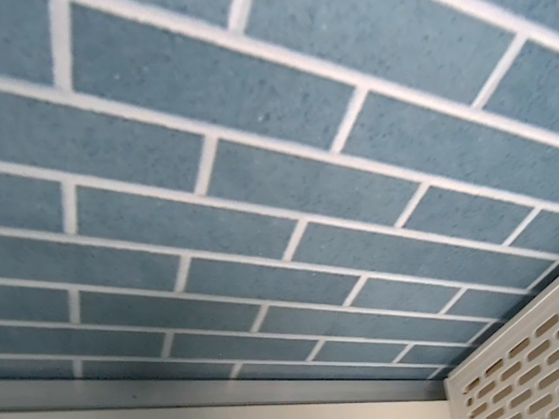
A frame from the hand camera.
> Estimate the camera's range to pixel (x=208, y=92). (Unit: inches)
roughly 8.5 in
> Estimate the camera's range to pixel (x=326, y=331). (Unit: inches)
roughly 14.3 in
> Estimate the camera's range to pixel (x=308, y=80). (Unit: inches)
roughly 8.6 in
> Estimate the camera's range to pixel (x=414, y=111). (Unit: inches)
roughly 9.2 in
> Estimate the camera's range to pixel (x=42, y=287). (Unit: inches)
roughly 11.2 in
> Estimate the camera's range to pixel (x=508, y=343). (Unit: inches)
roughly 14.8 in
